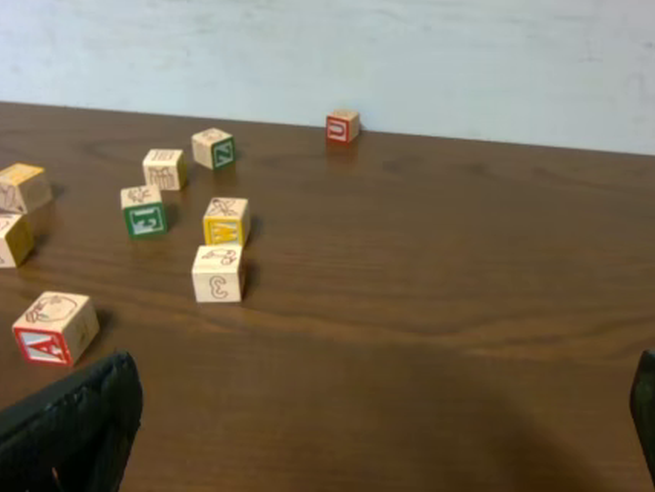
(1) Sideways, where's the green-printed cube at x=143, y=206 compared to the fingertips? Reply in plain English.
Solution: With respect to the gripper tips, the lateral displacement of the green-printed cube at x=143, y=206 is 0.187 m to the left.
(2) Is 0.6 m more than the distance from the fingertips to the whitish block at x=57, y=328? Write 1 for yes and 0 for no.
Solution: 1
(3) gripper pushed 0.14 m where it points... still short of the green-printed cube at x=143, y=206? Write 1 for yes and 0 for no.
Solution: 1
